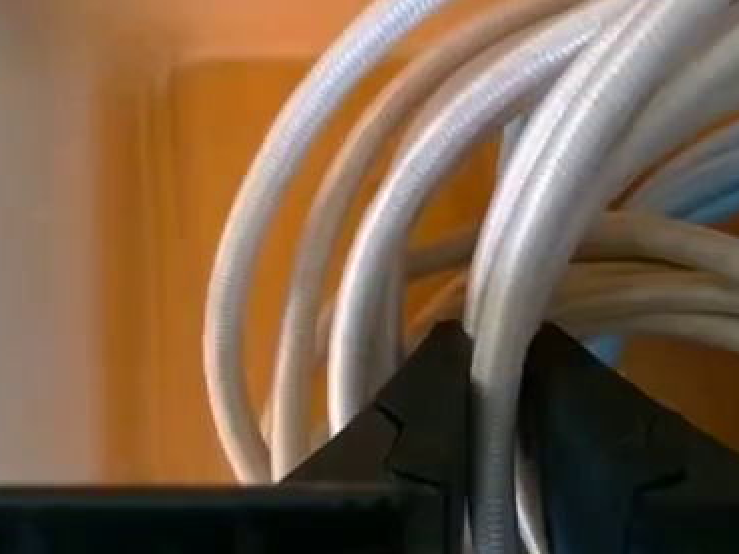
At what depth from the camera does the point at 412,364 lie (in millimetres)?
87

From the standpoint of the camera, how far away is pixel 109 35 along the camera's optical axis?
0.444ft

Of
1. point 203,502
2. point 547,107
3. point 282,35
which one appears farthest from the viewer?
point 282,35

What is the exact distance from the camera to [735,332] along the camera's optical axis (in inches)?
3.95

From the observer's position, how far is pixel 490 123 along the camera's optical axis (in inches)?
3.62

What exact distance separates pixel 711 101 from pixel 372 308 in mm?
56

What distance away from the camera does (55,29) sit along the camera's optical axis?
13.6 cm

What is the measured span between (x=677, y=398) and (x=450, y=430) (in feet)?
0.249

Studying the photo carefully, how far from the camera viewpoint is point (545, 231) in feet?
0.278

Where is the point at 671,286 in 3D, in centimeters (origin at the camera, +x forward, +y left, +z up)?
(10.0, -4.9, -0.2)

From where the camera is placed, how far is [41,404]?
0.459ft

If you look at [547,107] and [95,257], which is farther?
[95,257]

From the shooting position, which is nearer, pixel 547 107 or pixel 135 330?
pixel 547 107

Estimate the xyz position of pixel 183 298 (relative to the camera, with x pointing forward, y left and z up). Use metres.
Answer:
(0.138, 0.037, -0.004)

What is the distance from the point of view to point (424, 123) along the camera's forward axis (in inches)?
3.69

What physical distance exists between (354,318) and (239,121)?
0.055 metres

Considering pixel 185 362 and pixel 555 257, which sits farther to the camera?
pixel 185 362

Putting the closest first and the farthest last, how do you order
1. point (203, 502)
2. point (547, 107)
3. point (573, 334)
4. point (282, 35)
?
point (203, 502)
point (547, 107)
point (573, 334)
point (282, 35)

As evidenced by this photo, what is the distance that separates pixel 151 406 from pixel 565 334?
88mm

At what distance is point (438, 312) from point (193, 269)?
55 mm

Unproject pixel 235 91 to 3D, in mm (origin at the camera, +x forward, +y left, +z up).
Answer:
(133, 26, 37)

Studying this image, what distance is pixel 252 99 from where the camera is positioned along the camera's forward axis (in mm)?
132

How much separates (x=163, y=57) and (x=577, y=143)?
9.2 cm
